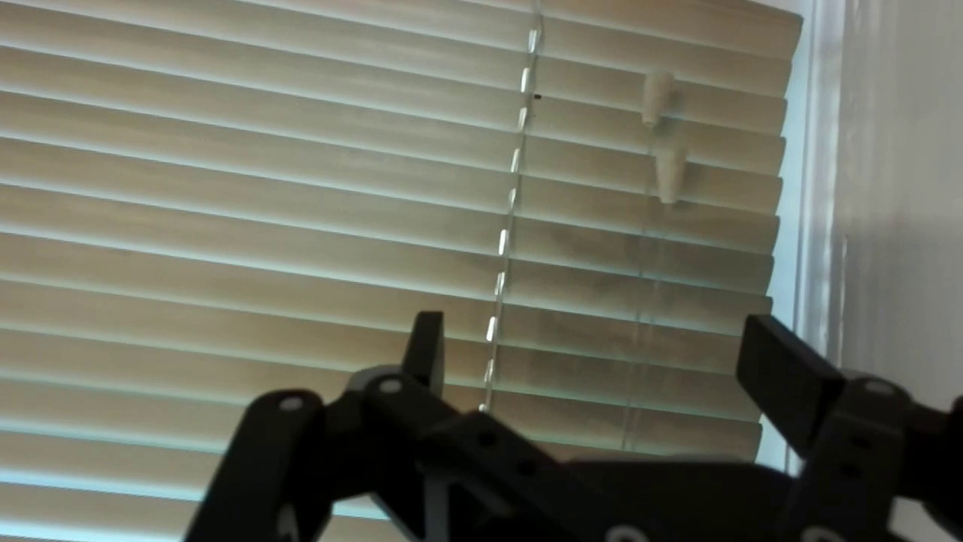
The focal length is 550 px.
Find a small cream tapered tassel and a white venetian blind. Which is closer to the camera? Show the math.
Small cream tapered tassel: at (660, 80), depth: about 25.9 cm
White venetian blind: at (286, 178), depth: about 23.4 cm
Depths: 23.4 < 25.9
Answer: white venetian blind
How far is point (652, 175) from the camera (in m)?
0.254
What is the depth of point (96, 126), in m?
0.228
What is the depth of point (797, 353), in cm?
13.2
